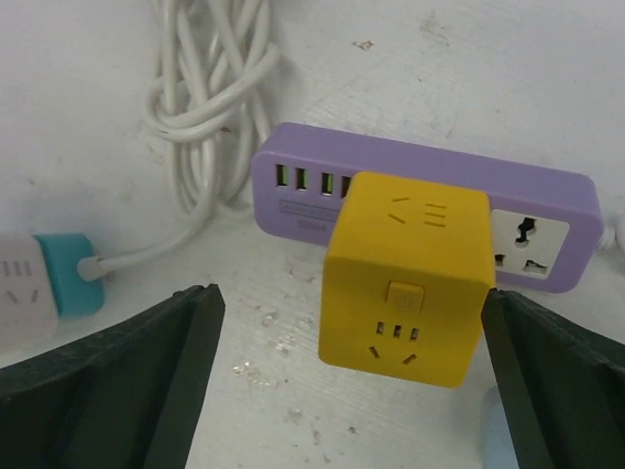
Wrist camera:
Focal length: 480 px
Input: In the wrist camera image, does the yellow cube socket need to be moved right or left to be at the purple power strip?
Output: left
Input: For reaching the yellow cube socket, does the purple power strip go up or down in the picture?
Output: down
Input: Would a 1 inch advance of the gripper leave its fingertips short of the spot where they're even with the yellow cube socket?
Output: no
